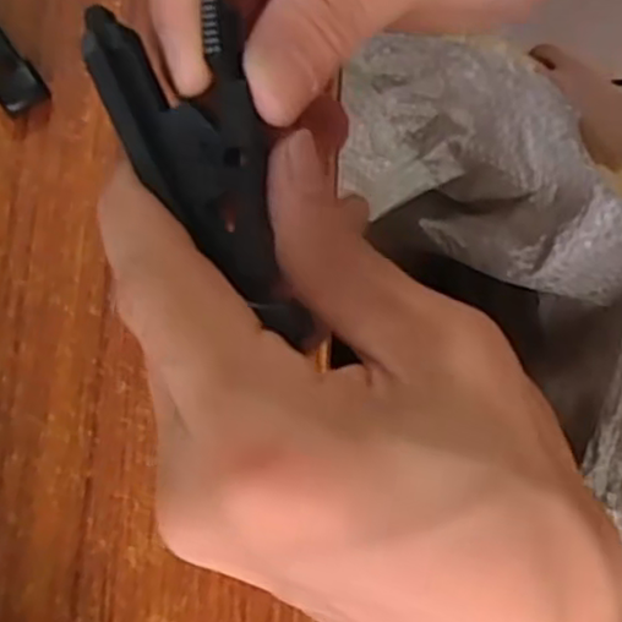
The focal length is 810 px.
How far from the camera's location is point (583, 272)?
0.330 meters

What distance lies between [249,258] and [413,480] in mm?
53

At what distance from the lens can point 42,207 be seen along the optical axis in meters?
0.235

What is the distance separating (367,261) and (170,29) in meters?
0.058

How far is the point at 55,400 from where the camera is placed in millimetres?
225

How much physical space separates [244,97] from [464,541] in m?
0.088

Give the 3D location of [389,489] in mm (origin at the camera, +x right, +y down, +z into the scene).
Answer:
(12, 27, 126)

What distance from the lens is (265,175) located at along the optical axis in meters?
0.154

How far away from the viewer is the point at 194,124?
156mm

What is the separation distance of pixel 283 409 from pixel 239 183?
0.051 meters

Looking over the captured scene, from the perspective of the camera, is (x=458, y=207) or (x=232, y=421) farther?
(x=458, y=207)

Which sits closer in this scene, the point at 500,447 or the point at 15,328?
the point at 500,447

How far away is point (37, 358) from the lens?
0.746 ft

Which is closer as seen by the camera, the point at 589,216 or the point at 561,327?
the point at 589,216

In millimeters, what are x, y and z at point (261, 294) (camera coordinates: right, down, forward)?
(-9, -3, 154)

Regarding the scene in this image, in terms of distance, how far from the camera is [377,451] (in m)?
0.126

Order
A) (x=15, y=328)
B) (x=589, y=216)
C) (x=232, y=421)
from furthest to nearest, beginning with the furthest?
(x=589, y=216), (x=15, y=328), (x=232, y=421)

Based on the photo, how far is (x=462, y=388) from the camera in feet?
0.453

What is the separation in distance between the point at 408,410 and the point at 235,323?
3.2cm

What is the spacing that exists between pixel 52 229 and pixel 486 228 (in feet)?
0.657

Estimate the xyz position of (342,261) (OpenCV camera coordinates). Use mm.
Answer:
(6, -9, 150)

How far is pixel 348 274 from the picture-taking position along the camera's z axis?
149mm

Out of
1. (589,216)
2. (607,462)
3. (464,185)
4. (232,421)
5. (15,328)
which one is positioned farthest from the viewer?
(464,185)
